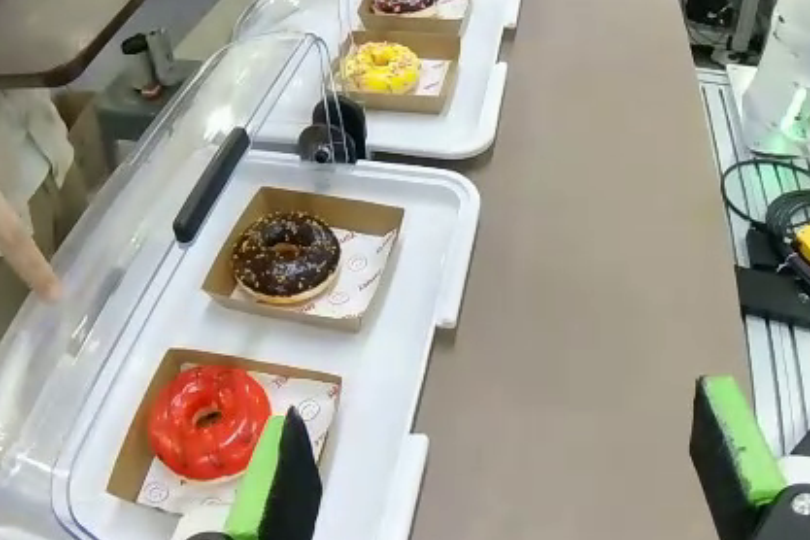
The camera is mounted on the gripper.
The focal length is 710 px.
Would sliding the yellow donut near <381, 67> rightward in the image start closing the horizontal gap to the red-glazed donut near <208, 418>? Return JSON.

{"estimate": "no"}

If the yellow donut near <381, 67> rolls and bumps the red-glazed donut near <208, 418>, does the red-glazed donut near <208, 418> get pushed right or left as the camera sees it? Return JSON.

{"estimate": "left"}

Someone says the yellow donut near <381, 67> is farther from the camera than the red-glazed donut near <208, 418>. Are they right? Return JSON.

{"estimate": "yes"}

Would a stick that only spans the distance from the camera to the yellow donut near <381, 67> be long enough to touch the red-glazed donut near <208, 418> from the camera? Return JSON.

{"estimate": "yes"}

